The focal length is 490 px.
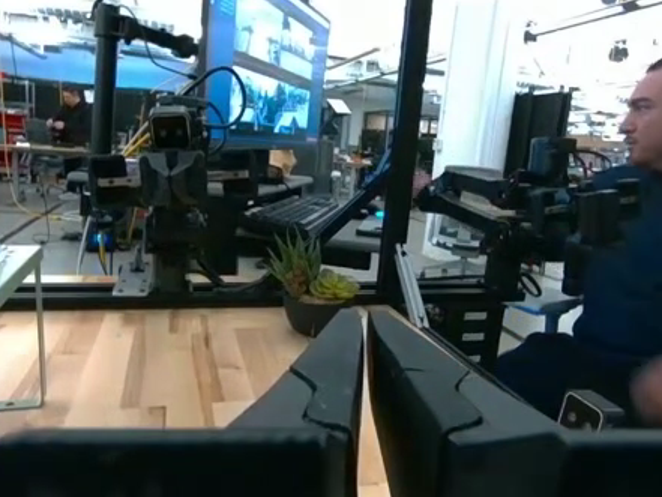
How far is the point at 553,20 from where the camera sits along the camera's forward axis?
3.232 m

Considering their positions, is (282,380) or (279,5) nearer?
(282,380)

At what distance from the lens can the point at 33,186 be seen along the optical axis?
9.732ft

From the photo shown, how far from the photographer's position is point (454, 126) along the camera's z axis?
9.077 feet

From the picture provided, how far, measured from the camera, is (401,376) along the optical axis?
0.253 feet

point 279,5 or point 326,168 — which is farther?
point 326,168

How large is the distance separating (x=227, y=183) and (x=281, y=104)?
0.485 m

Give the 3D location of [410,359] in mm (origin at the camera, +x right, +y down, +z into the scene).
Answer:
(13, 18, 79)

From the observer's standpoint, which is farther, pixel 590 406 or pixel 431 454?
pixel 590 406

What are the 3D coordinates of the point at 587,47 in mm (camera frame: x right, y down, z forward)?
(1669, -1307, 3159)

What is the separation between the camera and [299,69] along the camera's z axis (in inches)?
42.14

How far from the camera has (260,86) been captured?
0.933 metres

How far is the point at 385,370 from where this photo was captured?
8.7cm

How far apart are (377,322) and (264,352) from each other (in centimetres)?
46.6

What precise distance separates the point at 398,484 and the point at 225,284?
2.033 feet

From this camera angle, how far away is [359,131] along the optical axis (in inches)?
130.37

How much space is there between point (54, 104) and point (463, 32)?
250.1 centimetres

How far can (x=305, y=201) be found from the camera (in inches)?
40.80

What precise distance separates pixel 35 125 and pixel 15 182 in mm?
374

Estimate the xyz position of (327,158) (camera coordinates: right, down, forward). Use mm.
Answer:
(-8, -234, 1266)

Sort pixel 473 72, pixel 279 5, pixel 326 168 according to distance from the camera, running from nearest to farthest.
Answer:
pixel 279 5, pixel 326 168, pixel 473 72

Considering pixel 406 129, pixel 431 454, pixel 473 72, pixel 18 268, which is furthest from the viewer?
pixel 473 72

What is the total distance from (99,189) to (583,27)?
138.45 inches
